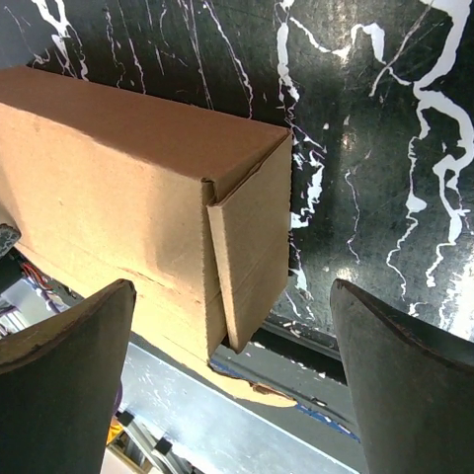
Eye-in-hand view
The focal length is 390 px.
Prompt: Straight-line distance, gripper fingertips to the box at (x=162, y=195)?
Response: Around 4.6 cm.

